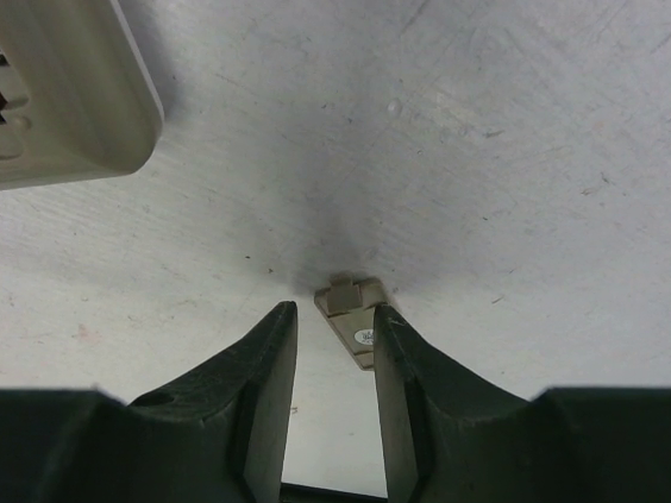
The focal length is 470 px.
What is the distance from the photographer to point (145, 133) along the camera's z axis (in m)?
0.093

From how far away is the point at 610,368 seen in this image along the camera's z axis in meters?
0.209

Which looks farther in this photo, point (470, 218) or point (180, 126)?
point (470, 218)

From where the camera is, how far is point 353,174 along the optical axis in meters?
0.120

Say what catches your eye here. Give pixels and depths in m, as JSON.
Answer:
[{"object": "remote control", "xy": [48, 89], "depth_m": 0.078}, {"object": "tan battery cover", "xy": [345, 293], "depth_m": 0.153}]

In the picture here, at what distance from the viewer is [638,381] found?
220 millimetres

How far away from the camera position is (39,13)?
0.071 metres

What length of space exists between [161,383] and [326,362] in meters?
0.073

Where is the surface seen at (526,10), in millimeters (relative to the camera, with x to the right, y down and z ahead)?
(37, -47, 90)

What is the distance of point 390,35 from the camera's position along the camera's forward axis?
0.306 ft

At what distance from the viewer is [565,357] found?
200 mm

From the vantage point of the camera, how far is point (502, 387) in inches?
8.62

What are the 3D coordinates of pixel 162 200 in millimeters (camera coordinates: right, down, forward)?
(-46, -13, 124)

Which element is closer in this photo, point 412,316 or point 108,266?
point 108,266

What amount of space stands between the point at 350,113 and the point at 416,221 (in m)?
0.041

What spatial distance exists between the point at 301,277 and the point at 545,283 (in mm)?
83

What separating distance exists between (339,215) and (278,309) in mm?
31

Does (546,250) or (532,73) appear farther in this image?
(546,250)
